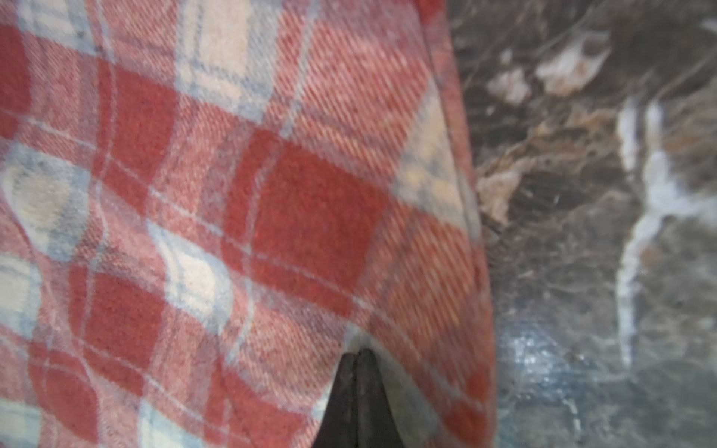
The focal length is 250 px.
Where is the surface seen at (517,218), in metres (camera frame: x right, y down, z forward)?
(0.049, -0.001, 0.077)

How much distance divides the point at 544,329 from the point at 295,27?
11.9cm

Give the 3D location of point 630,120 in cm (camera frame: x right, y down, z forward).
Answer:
(7.2, -2.5, 6.6)

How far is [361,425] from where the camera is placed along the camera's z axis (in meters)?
0.062

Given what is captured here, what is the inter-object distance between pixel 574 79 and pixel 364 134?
60mm

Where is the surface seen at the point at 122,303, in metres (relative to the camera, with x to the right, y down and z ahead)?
(-0.116, 0.037, 0.122)

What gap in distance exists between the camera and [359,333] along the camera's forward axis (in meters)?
0.093

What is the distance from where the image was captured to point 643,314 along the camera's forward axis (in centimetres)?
7.2

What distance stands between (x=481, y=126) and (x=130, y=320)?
0.172 m

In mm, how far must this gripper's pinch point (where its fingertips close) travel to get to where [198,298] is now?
74

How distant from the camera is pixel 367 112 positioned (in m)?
0.081

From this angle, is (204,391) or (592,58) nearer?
(592,58)

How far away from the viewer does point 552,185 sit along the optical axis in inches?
2.90

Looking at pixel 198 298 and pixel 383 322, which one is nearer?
pixel 383 322

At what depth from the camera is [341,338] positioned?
3.74 inches

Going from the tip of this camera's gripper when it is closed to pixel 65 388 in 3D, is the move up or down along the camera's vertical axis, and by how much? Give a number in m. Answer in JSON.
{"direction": "down", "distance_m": 0.036}

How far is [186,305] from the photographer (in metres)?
0.113

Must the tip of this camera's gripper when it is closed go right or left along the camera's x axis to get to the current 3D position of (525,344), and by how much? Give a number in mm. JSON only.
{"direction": "right", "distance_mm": 56}

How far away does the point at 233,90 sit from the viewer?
0.290 feet

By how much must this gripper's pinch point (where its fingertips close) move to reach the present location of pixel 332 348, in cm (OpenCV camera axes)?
(-0.9, -0.5, 0.2)

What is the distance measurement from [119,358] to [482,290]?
17.3 centimetres

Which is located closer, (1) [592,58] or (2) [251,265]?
(1) [592,58]

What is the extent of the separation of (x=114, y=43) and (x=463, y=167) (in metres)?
0.142

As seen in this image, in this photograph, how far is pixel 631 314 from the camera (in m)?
0.073

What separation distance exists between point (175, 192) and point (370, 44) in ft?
0.300
